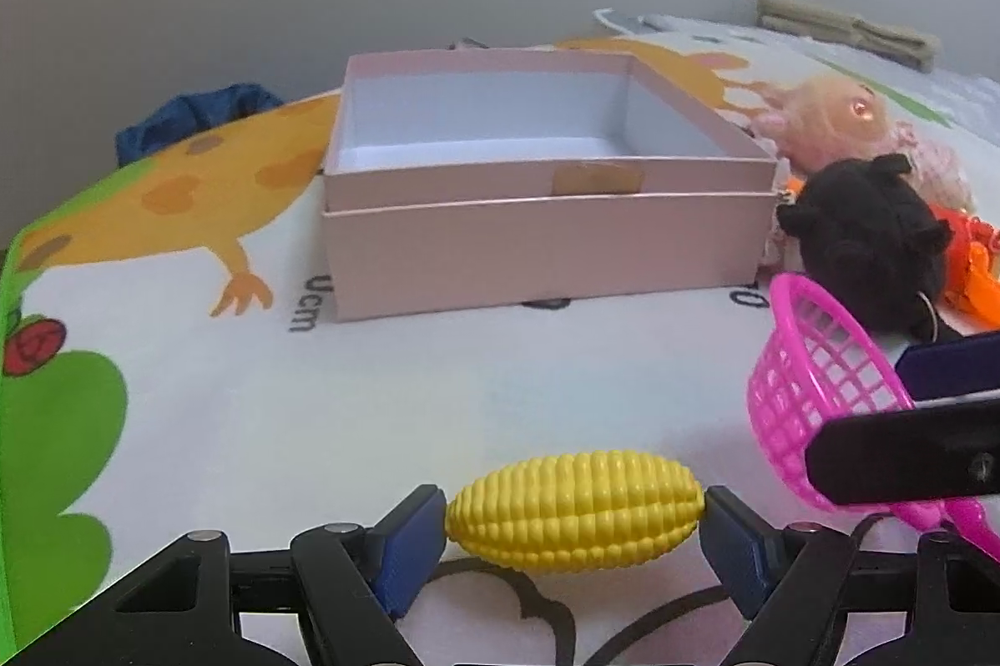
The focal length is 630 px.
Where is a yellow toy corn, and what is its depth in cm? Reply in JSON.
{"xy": [575, 511], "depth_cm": 13.1}
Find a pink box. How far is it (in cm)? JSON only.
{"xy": [542, 197], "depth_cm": 24.5}
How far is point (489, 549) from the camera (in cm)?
13.5
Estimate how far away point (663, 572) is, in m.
0.18
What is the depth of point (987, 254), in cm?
31.6
